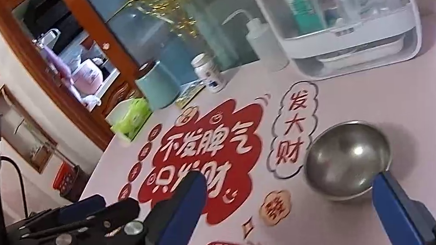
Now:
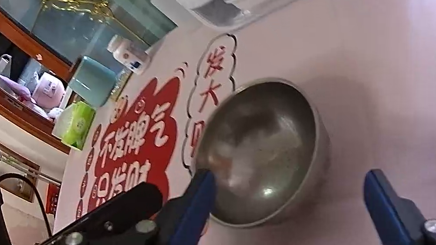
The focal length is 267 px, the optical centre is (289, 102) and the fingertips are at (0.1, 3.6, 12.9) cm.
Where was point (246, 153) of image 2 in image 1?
[347, 161]
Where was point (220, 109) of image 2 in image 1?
[327, 134]
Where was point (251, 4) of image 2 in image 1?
[336, 66]
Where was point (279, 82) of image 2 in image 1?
[369, 126]
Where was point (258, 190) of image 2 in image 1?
[355, 181]
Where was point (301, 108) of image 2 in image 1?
[383, 144]
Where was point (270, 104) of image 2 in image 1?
[364, 137]
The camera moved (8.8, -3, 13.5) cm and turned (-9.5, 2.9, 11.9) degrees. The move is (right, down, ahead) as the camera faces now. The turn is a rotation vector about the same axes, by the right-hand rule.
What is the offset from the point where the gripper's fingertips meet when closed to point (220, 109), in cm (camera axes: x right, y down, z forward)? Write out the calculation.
In image 1: (327, 134)
Lens distortion: small
With the camera's turn undone = (327, 134) rotated by (9.5, -2.9, -11.9) degrees = (314, 83)
Parallax in x = 314 - 220 = 94 px
Pixels from centre = 314 - 289 = 25 px
Depth = (focal length · move right - pixels from centre · move ahead) / parallax = (267 · 8.8 - 25 · 13.5) / 94 = (2349.6 - 337.5) / 94 = 2012.1 / 94 = 21.4 cm
Right of the camera ≈ -5.7 cm
Down from the camera ≈ 0.6 cm
Offset = (right, down, depth) - fingertips = (-5.7, 0.6, 21.4) - (0.1, 3.6, 12.9) = (-5.8, -3.0, 8.5) cm
Between the fingers? no
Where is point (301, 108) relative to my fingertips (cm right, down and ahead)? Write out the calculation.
In image 1: (383, 144)
Lens distortion: too large to triangulate
Estimated depth ≈ 18.7 cm
Right of the camera = (x - centre x) · depth / focal length = (301 - 289) · 18.7 / 267 = 0.8 cm
Down from the camera = (y - centre y) · depth / focal length = (108 - 102) · 18.7 / 267 = 0.4 cm
Offset = (right, down, depth) - fingertips = (0.8, 0.4, 18.7) - (0.1, 3.6, 12.9) = (0.7, -3.2, 5.8) cm
Between the fingers? no
